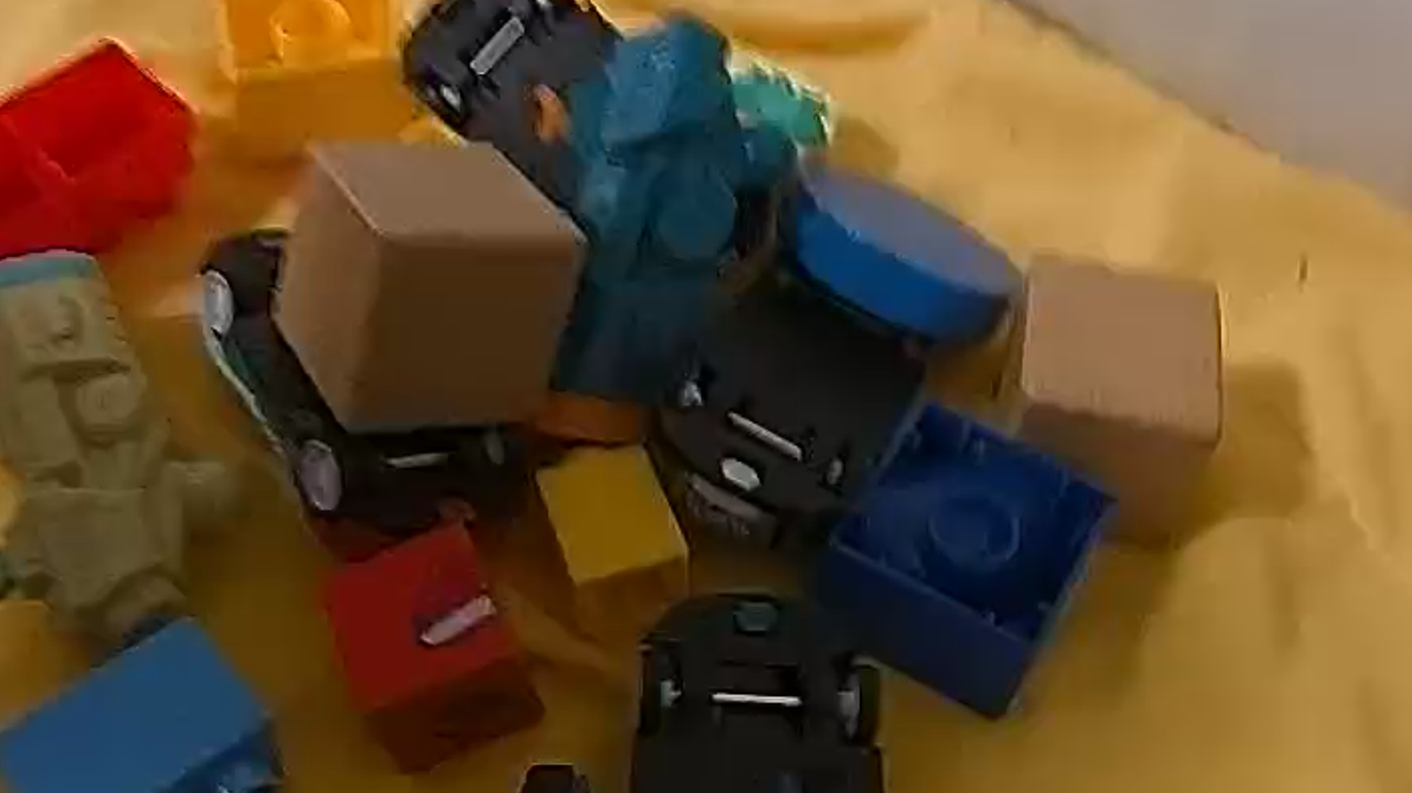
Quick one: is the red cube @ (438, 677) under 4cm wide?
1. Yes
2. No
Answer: 1
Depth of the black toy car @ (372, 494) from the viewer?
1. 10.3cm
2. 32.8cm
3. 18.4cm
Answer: 3
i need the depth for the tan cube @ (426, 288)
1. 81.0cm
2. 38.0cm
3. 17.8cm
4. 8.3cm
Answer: 3
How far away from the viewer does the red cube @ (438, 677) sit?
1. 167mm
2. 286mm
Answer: 1
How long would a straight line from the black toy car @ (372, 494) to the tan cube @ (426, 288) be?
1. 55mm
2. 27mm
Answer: 2
